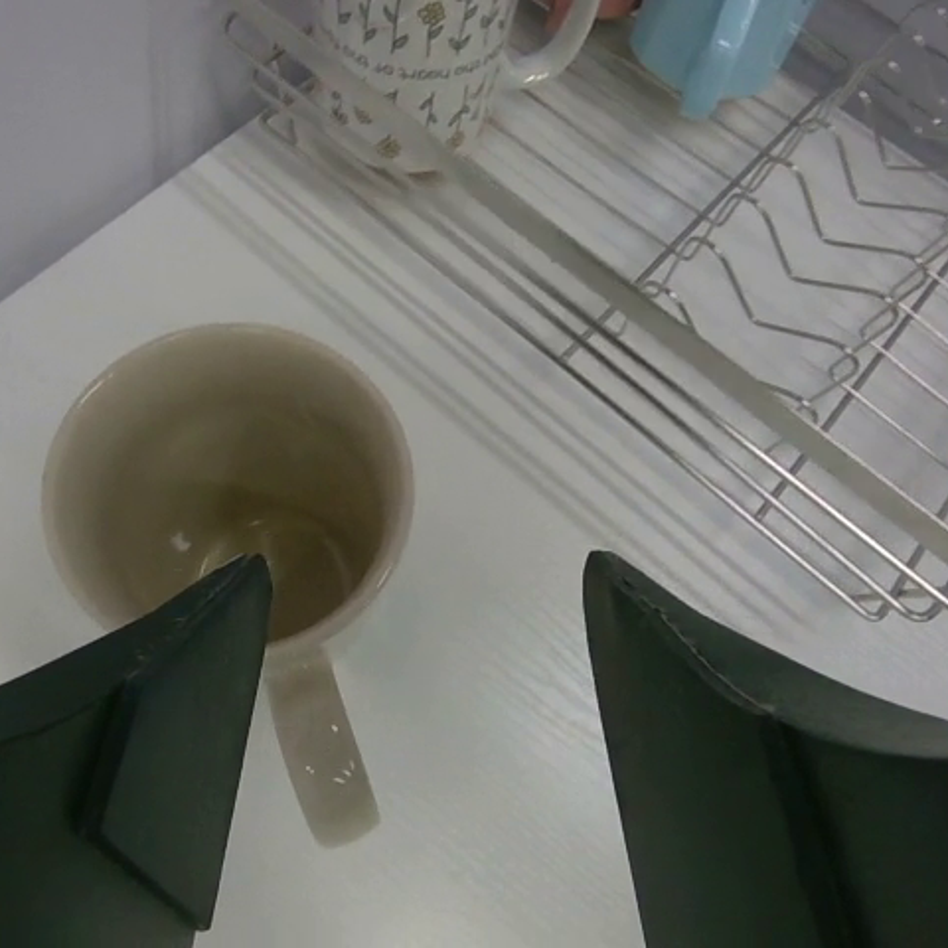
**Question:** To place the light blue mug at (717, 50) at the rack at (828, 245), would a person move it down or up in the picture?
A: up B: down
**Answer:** B

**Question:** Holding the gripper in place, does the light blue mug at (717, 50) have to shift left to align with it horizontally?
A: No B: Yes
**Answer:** B

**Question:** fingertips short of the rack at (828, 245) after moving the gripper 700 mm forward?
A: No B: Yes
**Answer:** A

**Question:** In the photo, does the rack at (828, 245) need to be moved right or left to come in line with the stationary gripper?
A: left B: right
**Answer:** A

